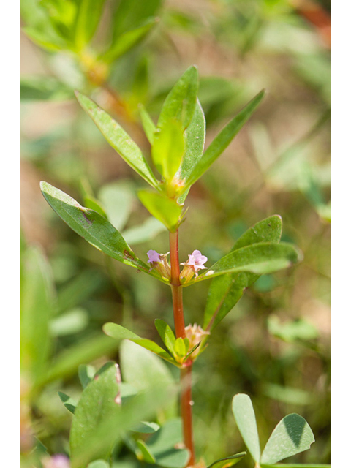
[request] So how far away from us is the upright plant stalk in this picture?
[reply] 5.2 inches
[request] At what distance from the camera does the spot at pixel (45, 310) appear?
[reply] 5.9 inches
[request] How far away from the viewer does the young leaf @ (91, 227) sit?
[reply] 5.1 inches
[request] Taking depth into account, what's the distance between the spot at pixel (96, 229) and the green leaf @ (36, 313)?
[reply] 1.2 inches
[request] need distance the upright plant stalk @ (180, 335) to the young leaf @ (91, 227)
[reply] 1.1 inches
